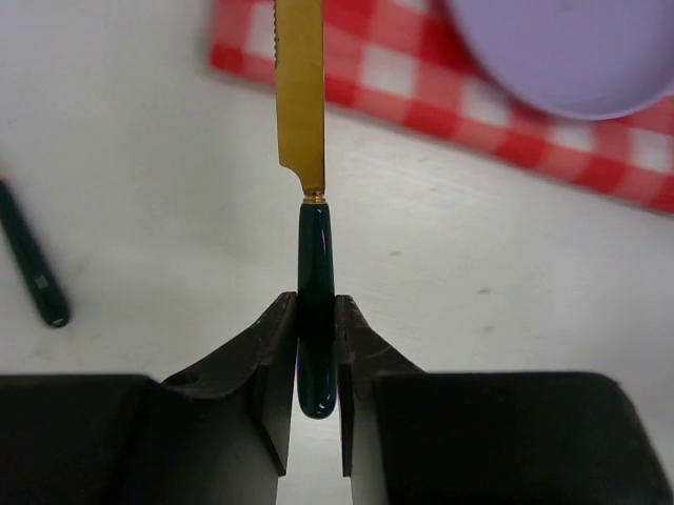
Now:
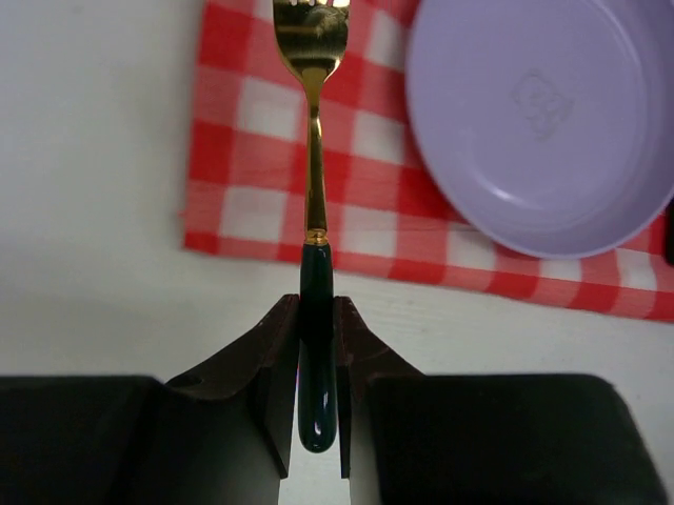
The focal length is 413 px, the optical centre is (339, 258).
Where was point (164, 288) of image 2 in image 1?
[186, 111]
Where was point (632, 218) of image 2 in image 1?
[645, 93]
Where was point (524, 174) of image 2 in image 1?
[542, 43]
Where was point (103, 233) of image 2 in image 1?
[132, 48]
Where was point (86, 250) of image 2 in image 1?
[114, 63]
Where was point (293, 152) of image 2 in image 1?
out of view
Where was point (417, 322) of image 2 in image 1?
[427, 180]
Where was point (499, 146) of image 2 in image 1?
[519, 12]
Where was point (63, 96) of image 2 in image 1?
out of view
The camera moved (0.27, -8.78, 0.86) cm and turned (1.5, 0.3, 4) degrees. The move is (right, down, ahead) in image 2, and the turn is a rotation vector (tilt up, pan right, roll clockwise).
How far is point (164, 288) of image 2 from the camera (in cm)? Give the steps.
In image 1: (186, 111)
Lens distortion: small
With the camera's turn undone = (186, 111) rotated by (-1.5, -0.3, -4) degrees = (175, 134)
Shift in y = 134 - 288 = -154 px
Pixels from centre = 134 - 258 = -124 px
Depth = (focal length · move down - pixels from centre · move ahead) / shift = (413 · (-8.78) - (-124) · 0.86) / (-154) = (-3626.14 - (-106.64)) / (-154) = -3519.5 / (-154) = 22.9 cm
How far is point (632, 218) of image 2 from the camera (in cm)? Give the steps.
In image 1: (645, 93)
Lens distortion: small
With the camera's turn undone = (645, 93) rotated by (-1.5, -0.3, -4) degrees = (627, 86)
Shift in y = 86 - 218 = -132 px
Pixels from centre = 86 - 258 = -172 px
Depth = (focal length · move down - pixels from centre · move ahead) / shift = (413 · (-8.78) - (-172) · 0.86) / (-132) = (-3626.14 - (-147.92)) / (-132) = -3478.22 / (-132) = 26.4 cm
